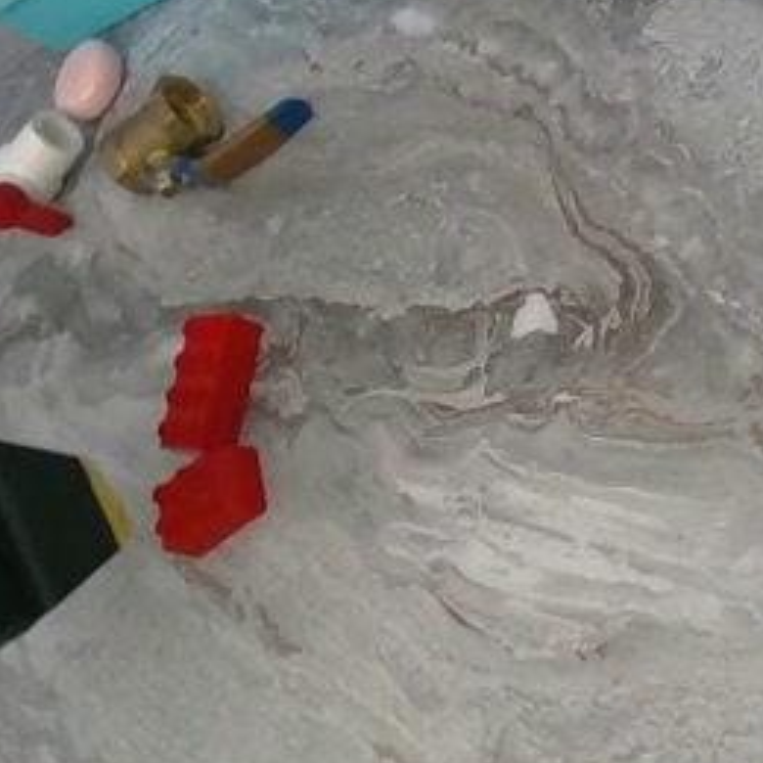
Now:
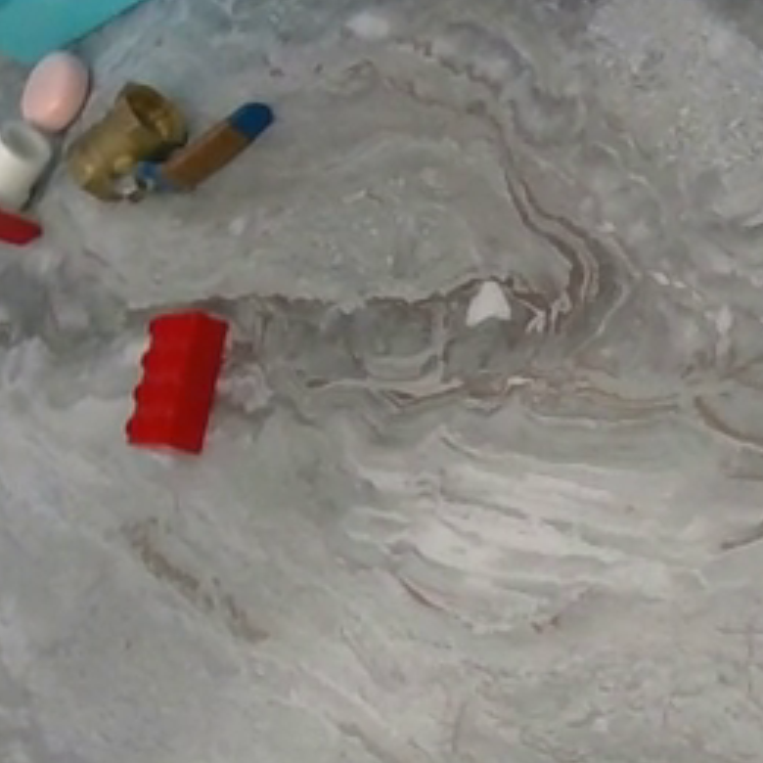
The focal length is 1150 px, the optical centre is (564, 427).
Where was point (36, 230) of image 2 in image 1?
[68, 221]
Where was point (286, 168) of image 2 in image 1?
[324, 167]
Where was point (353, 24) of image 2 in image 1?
[396, 20]
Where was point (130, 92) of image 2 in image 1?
[166, 84]
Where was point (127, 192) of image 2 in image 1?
[162, 186]
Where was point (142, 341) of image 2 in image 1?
[175, 341]
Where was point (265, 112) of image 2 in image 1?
[304, 109]
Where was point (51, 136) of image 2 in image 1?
[83, 125]
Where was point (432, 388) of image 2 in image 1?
[475, 402]
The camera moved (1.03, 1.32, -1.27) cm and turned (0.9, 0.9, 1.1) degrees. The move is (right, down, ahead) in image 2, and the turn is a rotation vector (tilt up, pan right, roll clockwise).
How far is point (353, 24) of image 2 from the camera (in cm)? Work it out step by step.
Same point in image 1: (396, 20)
Lens distortion: small
With the camera's turn undone = (396, 20) rotated by (-0.9, -0.9, -1.1) degrees = (371, 43)
Shift in y = 43 - 24 = 19 px
Pixels from centre = 43 - 427 = -384 px
Depth = (focal length × move down - pixels from centre × move ahead) / shift = (1150 × 1.32 - (-384) × (-1.27)) / 19 = (1518 - 487.68) / 19 = 1030.32 / 19 = 54.2 cm
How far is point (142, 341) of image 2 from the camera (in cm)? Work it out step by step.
Same point in image 1: (175, 341)
Lens distortion: small
With the camera's turn undone = (175, 341) rotated by (-0.9, -0.9, -1.1) degrees = (154, 366)
Shift in y = 366 - 341 = 25 px
Pixels from centre = 366 - 427 = -61 px
Depth = (focal length × move down - pixels from centre × move ahead) / shift = (1150 × 1.32 - (-61) × (-1.27)) / 25 = (1518 - 77.47) / 25 = 1440.53 / 25 = 57.6 cm
